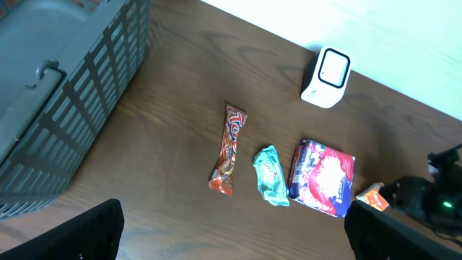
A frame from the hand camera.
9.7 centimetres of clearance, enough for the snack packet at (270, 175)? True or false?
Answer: true
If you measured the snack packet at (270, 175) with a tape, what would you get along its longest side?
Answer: around 11.4 centimetres
